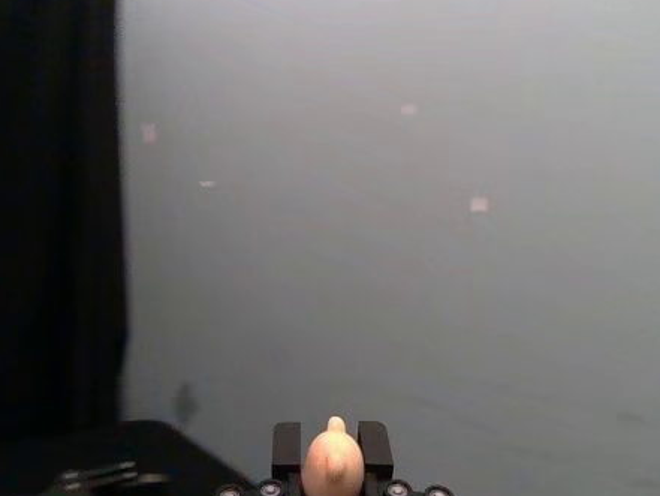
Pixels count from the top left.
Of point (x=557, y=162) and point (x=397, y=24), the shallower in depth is point (x=557, y=162).
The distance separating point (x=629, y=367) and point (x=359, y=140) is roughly 12.2 inches.
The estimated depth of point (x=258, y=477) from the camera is 28.3 inches.
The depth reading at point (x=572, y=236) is 16.8 inches.
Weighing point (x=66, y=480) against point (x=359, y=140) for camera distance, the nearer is point (x=66, y=480).
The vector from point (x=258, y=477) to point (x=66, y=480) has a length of 13.6 inches.
